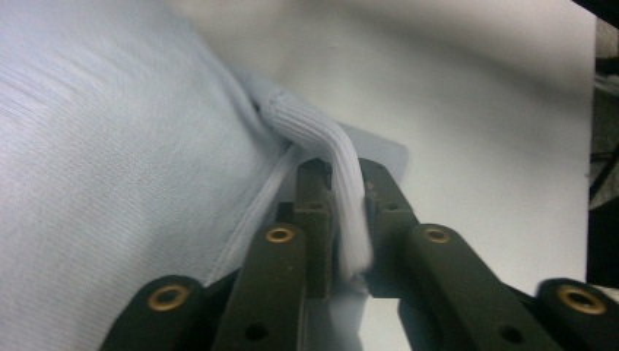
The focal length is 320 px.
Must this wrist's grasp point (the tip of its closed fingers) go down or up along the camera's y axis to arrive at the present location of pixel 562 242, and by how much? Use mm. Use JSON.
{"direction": "down", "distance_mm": 23}

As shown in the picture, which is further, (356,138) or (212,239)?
(356,138)

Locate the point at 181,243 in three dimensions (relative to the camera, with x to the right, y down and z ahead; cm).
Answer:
(-4.8, 2.5, 11.8)

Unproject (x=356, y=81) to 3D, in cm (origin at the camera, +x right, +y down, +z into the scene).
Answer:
(2.5, -4.9, 16.6)

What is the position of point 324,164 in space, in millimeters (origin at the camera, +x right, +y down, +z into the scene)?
(5, -4, 111)

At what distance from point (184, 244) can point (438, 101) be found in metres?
0.139

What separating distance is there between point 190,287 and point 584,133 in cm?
20.2

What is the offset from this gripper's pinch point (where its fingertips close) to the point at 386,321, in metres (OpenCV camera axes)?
(0.021, 0.051, 0.014)

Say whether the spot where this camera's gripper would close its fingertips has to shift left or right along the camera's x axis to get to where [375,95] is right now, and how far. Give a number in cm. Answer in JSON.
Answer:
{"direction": "right", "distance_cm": 2.5}

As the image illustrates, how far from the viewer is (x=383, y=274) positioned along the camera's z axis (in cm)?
8.1

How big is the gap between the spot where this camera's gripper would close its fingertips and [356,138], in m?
0.049

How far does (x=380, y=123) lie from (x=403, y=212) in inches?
3.37

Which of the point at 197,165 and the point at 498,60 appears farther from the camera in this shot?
the point at 498,60

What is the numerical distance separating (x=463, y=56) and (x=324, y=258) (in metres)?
0.155

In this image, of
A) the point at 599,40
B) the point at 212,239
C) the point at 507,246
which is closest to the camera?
the point at 212,239

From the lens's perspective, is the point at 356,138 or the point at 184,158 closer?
the point at 184,158

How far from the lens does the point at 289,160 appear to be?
5.27 inches

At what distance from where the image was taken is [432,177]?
150mm

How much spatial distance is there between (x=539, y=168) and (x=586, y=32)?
103 millimetres

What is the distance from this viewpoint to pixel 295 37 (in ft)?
0.565

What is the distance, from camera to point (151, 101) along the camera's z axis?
0.129 metres

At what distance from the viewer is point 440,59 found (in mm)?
175

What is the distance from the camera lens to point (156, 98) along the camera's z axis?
130 millimetres

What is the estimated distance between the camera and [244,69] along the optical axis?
0.153 meters

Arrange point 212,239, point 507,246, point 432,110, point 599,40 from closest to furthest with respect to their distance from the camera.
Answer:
point 212,239, point 507,246, point 432,110, point 599,40

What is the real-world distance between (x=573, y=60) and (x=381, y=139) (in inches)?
5.11

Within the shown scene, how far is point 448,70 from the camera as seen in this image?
0.565ft
